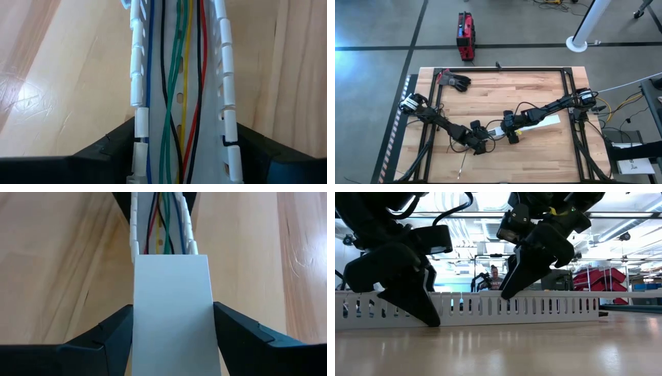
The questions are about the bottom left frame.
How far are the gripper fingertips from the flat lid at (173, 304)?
Around 1.4cm to the flat lid at (173, 304).

